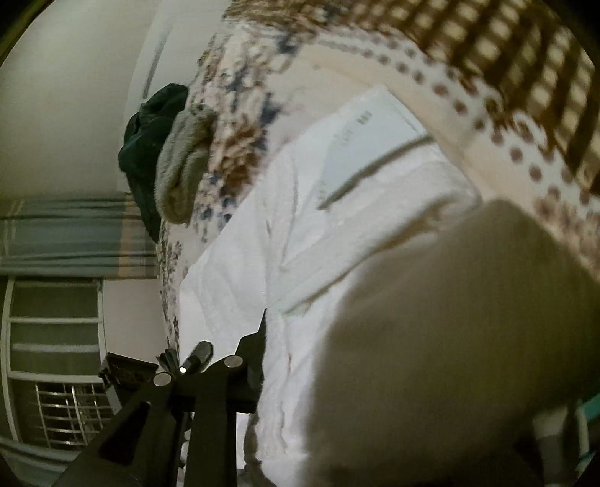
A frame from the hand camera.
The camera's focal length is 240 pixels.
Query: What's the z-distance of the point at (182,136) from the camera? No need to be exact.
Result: 59 centimetres.
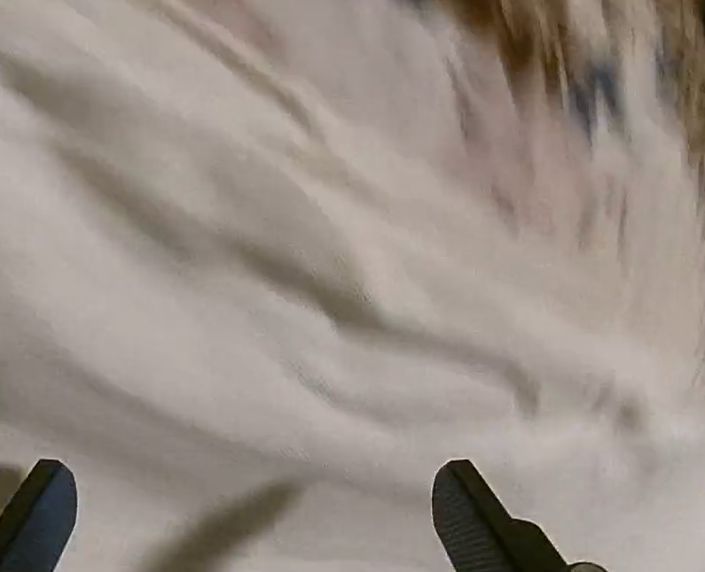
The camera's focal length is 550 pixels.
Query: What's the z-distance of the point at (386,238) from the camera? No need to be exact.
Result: 19 centimetres.
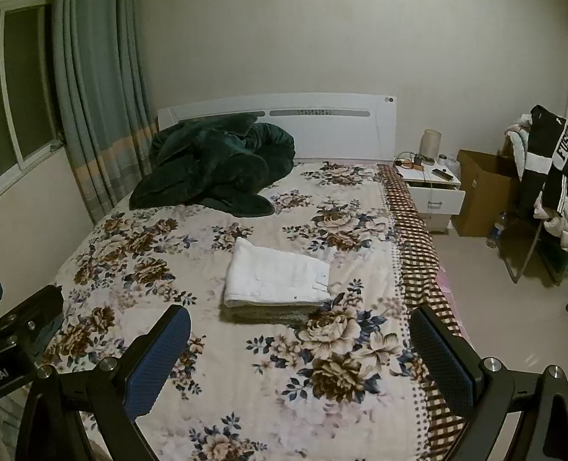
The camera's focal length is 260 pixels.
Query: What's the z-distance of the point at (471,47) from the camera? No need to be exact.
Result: 121 centimetres.
